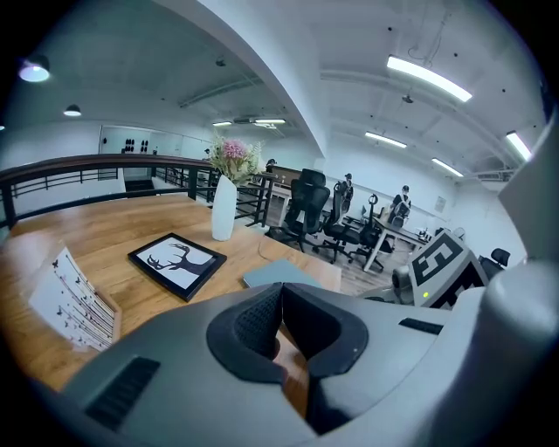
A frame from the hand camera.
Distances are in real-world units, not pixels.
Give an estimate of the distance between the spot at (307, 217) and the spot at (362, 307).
roughly 1.69 m
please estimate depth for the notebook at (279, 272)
roughly 0.33 m
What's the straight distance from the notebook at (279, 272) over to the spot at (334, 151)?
roughly 5.28 m
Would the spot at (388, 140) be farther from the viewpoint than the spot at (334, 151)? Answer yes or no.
no
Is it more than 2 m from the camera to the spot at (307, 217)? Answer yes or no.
no
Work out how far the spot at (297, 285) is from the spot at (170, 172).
roughly 5.32 m
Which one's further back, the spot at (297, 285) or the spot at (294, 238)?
the spot at (294, 238)
